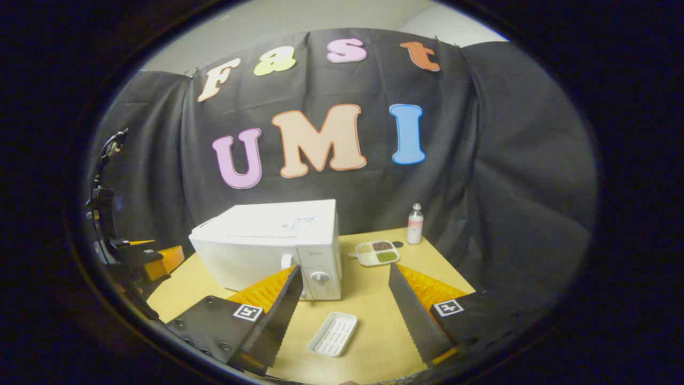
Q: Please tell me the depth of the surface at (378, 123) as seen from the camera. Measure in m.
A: approximately 0.63 m
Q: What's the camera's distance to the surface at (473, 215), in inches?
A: approximately 30 in
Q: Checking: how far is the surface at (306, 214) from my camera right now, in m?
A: approximately 0.48 m
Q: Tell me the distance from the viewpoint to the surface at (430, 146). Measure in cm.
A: approximately 67 cm
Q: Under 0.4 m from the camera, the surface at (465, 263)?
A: nope
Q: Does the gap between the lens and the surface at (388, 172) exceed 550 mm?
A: yep
